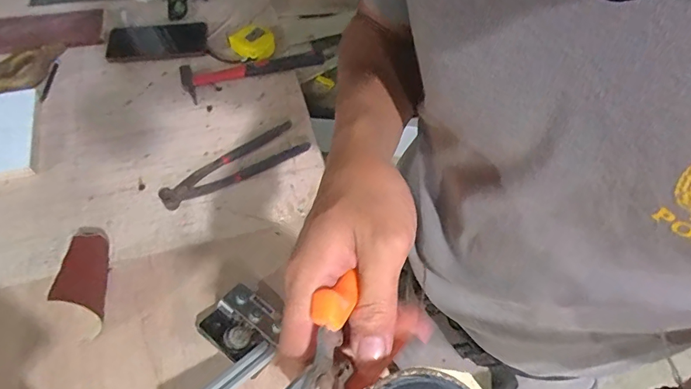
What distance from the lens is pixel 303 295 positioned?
8.51 inches

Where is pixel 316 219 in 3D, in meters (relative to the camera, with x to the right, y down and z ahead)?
(-0.015, 0.013, 0.225)

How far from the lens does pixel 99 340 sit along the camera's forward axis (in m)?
0.53

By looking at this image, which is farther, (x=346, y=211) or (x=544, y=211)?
(x=544, y=211)

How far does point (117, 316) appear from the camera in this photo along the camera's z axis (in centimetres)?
54.0

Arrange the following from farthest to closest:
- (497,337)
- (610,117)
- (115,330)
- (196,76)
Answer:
(196,76) > (115,330) > (497,337) > (610,117)

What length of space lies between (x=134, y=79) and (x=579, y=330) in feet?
2.41

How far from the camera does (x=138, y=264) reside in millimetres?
581

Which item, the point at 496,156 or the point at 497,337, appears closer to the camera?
the point at 496,156

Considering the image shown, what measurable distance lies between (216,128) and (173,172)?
9.8cm

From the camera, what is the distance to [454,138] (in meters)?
0.29

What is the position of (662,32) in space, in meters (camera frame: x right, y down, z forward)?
(0.121, -0.062, 0.166)

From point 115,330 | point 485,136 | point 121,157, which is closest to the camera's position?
point 485,136

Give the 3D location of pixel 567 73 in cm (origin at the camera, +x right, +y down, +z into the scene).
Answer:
(10.2, -5.6, 20.1)

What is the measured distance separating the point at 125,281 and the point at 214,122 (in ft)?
0.91

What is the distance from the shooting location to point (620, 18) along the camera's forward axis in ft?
0.57

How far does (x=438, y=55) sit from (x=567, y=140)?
0.09 meters

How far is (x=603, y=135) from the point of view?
204 mm

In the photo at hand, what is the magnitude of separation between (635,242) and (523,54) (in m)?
0.12

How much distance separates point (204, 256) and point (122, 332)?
0.13m

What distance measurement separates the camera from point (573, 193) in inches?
9.21

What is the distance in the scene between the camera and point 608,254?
251mm

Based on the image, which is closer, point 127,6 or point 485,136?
point 485,136
